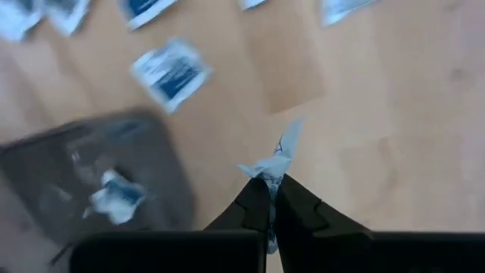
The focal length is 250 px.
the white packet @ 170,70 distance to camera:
19.7 centimeters
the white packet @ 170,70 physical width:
5.3 centimeters
